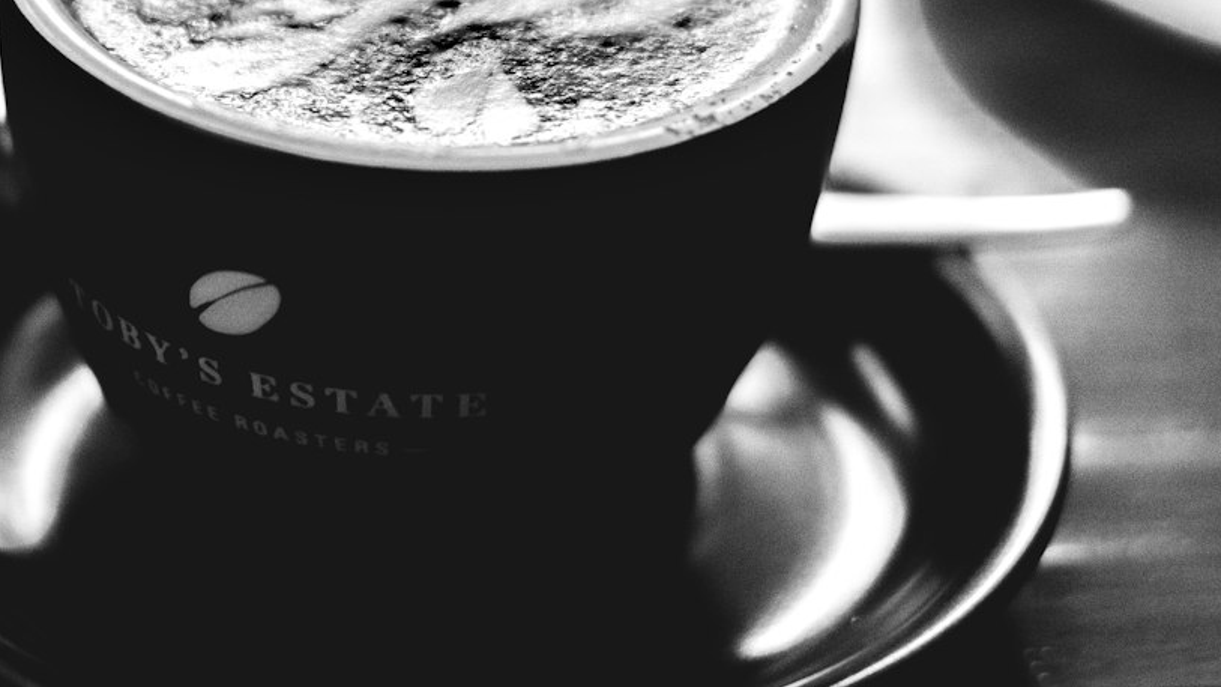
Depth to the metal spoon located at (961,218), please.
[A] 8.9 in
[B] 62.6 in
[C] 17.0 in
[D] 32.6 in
[C]
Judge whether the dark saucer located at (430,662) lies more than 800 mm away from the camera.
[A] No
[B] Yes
[A]
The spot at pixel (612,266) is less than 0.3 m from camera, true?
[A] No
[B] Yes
[A]
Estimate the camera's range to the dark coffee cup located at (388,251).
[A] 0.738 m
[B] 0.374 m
[B]
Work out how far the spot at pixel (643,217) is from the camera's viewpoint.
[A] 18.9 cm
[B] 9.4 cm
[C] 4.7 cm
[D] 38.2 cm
[D]
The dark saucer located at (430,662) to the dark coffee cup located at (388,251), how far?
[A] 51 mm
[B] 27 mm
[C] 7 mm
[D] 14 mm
[A]
